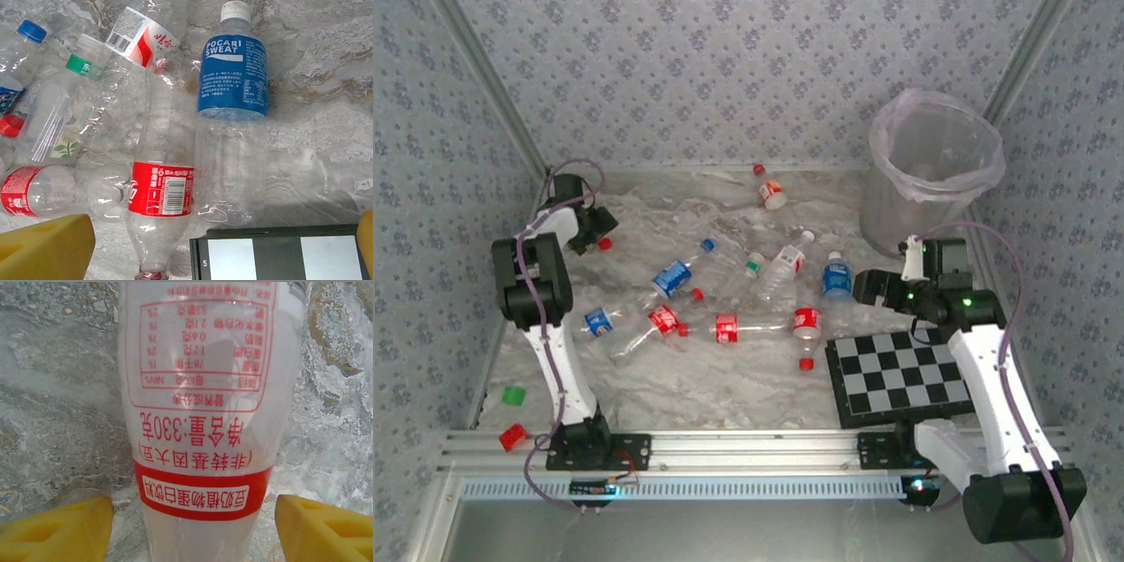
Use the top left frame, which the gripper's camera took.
(1) how far till the fingertips are even with the blue-labelled white-capped bottle at pixel [234, 74]
(in centimetres)
Solution: 16.1 centimetres
(2) For the tool to point directly at the black-and-white checkerboard at pixel [279, 262], does it move up or down in the camera picture?
Solution: Down
(3) Give me the in-plane correction for aiming the gripper at the blue-labelled white-capped bottle at pixel [234, 74]. (in centimetres)
Solution: Right by 0.9 centimetres, up by 1.0 centimetres
